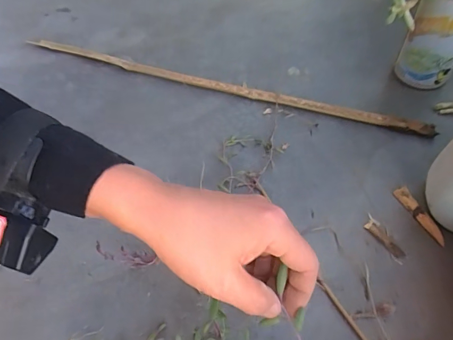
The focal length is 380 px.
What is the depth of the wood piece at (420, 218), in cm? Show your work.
Endpoints: (397, 188), (444, 246)
Actual size ~ 7.3 cm
Size in the image = sqrt((444 - 397)**2 + (246 - 188)**2) = 75 px
Distance from the camera = focal length * actual size / size in the image = 380 * 7.3 / 75 = 37.0 cm
